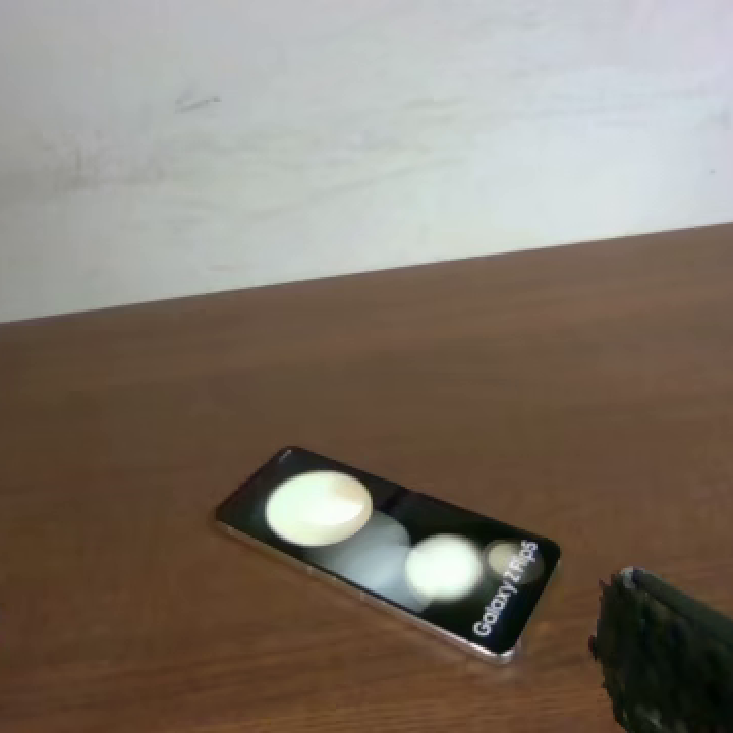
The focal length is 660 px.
From the wrist camera view, how far is the phone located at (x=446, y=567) from the fingertips, in cm?
22.7
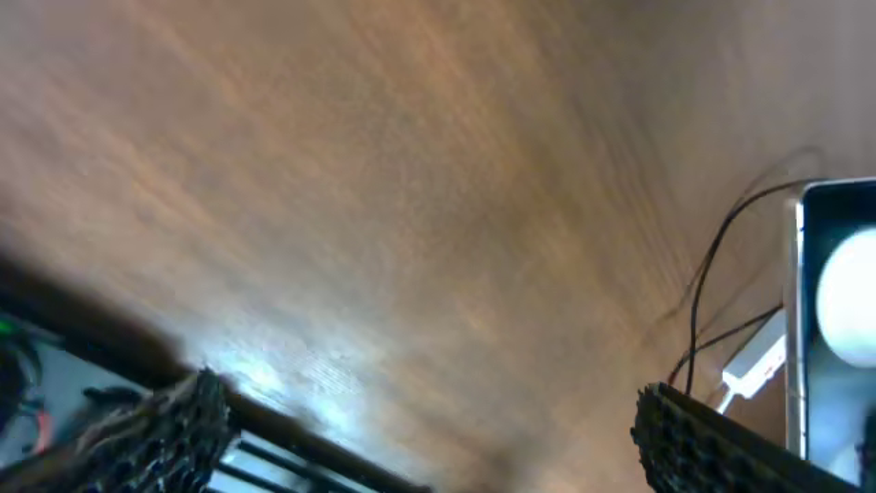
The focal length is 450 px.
From the wrist camera view, how far is the phone from the fingertips, in cm?
17.6
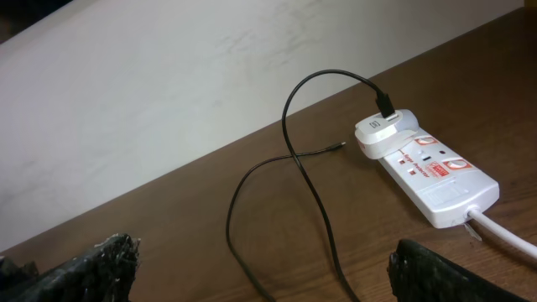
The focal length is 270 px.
From the wrist camera view, how far is the white power strip socket located at (x=450, y=189) from the fingertips, in cm?
23.5
